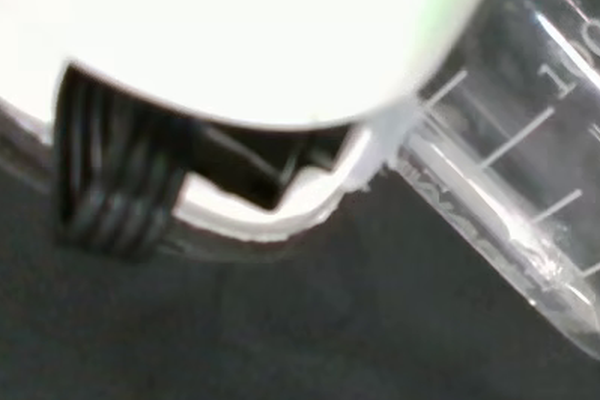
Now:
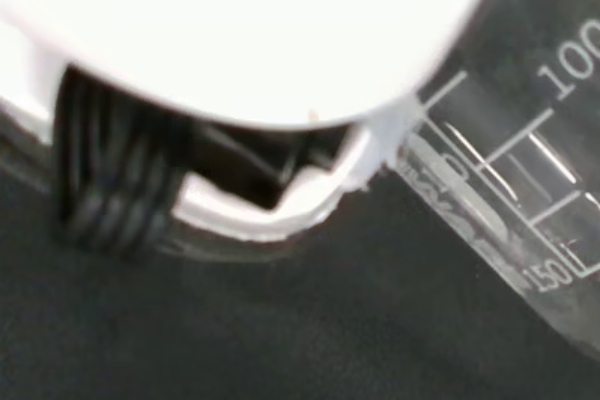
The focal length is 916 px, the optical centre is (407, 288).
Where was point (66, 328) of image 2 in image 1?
[103, 386]
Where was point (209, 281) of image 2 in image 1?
[251, 331]
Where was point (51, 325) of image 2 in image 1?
[87, 384]
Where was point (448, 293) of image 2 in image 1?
[508, 332]
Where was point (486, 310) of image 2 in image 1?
[550, 348]
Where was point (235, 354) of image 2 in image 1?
out of view
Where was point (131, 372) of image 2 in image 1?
out of view
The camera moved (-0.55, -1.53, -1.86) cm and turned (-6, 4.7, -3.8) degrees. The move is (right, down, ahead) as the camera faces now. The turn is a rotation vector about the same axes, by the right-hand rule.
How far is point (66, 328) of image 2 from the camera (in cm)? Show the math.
Match in image 1: (103, 386)
Lens distortion: small
Corrected for the turn = (103, 386) rotated by (6, -4.7, 3.8) degrees = (16, 268)
Parallax in y = 268 − 328 = -60 px
Pixels from centre = 268 − 288 = -20 px
Depth = (focal length × move down − pixels from centre × move ahead) ÷ parallax = (916 × (-1.53) − (-20) × (-1.86)) ÷ (-60) = (-1401.48 − 37.2) ÷ (-60) = -1438.68 ÷ (-60) = 24.0 cm
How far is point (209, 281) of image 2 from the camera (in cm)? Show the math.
Match in image 1: (251, 331)
Lens distortion: small
Corrected for the turn = (251, 331) rotated by (6, -4.7, 3.8) degrees = (173, 222)
Parallax in y = 222 − 281 = -59 px
Pixels from centre = 222 − 288 = -66 px
Depth = (focal length × move down − pixels from centre × move ahead) ÷ parallax = (916 × (-1.53) − (-66) × (-1.86)) ÷ (-59) = (-1401.48 − 122.76) ÷ (-59) = -1524.24 ÷ (-59) = 25.8 cm
